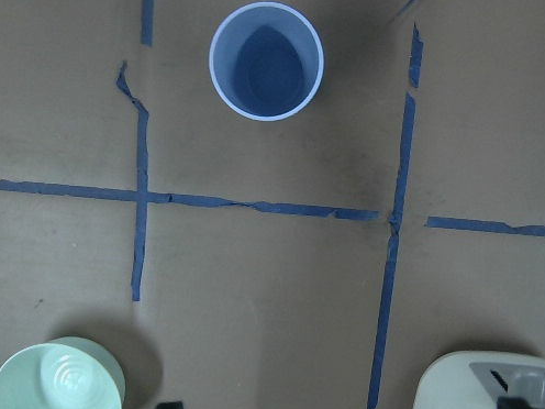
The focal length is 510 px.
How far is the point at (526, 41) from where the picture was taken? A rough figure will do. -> 43cm.
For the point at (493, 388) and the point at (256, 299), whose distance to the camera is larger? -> The point at (256, 299).
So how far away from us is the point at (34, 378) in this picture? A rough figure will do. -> 50cm.
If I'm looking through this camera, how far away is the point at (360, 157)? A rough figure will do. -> 46cm.
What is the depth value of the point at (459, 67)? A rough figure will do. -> 44cm.
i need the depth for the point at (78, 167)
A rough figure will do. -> 48cm.
